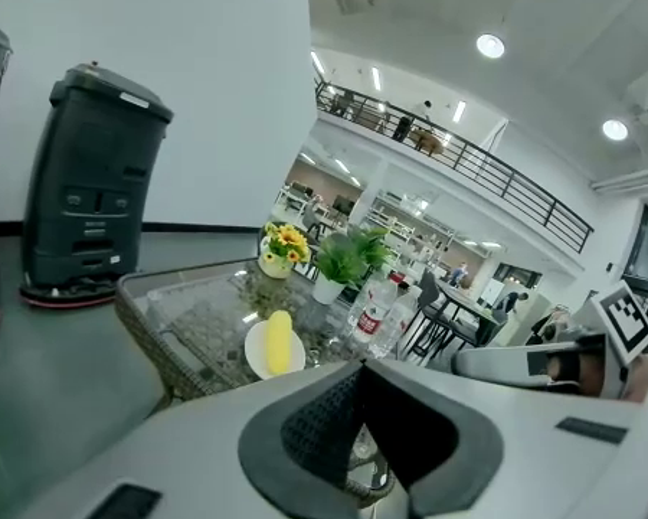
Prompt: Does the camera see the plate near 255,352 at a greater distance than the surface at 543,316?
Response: No.

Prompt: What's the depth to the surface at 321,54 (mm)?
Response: ~4516 millimetres.

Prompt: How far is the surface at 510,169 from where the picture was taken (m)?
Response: ~3.49 metres.

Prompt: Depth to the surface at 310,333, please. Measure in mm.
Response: ~575 millimetres.

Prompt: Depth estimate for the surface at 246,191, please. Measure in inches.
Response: ~110 inches.

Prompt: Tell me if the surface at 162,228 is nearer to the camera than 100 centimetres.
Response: No.

